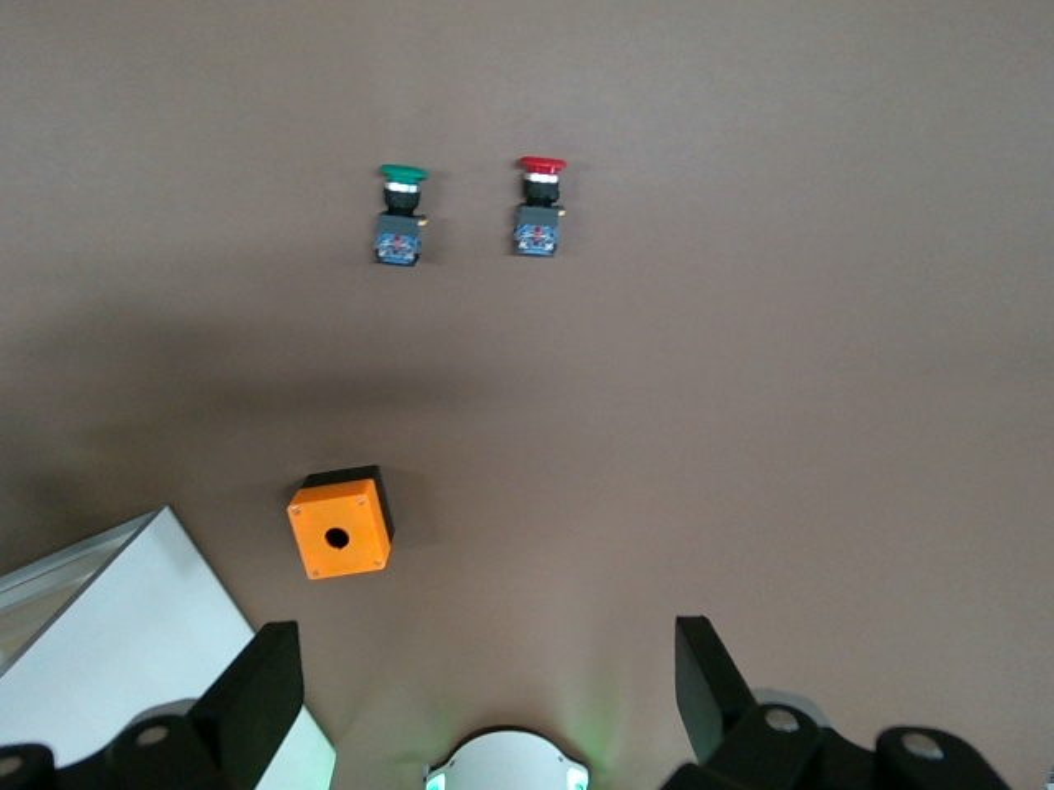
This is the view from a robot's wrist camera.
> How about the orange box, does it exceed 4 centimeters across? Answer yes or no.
yes
